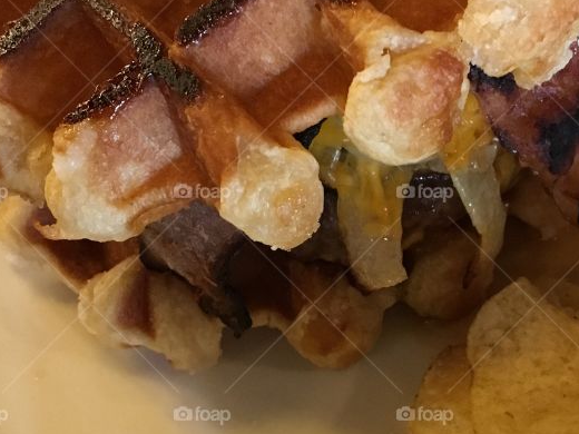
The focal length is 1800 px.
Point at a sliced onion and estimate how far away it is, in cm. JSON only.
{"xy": [372, 220], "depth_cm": 26.9}
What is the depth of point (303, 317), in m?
0.28
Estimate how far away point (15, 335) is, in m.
0.29
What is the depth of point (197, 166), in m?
0.25
